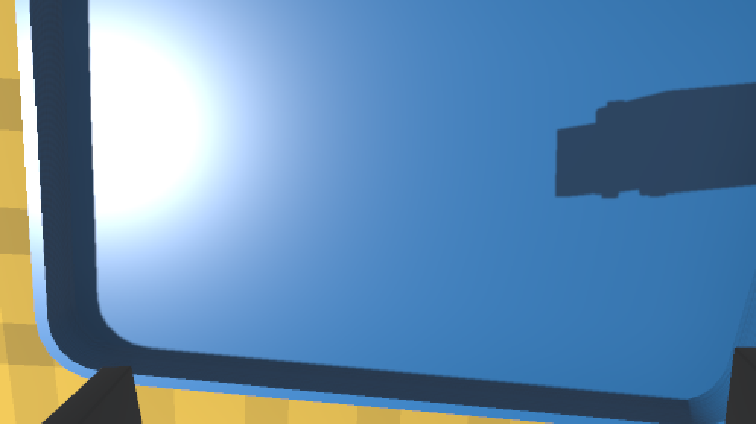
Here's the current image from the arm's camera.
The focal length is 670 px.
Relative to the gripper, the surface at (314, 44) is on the left.
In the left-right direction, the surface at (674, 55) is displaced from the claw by 10.1 cm right.
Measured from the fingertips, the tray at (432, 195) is 18.2 cm away.
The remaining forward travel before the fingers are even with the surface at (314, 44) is 18.0 cm.
